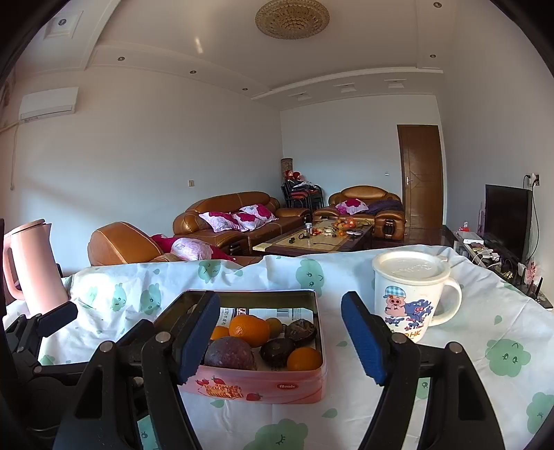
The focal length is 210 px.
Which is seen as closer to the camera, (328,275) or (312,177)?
(328,275)

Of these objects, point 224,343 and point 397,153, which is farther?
point 397,153

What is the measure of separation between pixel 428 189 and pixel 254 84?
3846mm

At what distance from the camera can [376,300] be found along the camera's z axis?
23.0 cm

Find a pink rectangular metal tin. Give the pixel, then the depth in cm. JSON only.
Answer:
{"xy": [263, 388], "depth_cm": 15.0}

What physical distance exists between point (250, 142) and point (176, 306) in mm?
4015

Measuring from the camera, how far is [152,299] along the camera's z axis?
1.066ft

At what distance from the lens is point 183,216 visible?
8.375ft

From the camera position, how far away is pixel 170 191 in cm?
252.0

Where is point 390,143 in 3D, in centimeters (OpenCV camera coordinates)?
(220.3, -189.5, 350.3)

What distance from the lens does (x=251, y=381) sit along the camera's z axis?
14.9cm

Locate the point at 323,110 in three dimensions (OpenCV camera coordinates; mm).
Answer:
(953, -2784, 3959)

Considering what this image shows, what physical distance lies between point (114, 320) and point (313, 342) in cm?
33.8

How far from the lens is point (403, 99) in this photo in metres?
3.070

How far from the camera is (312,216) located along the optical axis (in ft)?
11.845

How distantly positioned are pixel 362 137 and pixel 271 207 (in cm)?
236.1

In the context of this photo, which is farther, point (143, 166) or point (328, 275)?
point (143, 166)

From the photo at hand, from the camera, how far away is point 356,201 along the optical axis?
136.40 inches
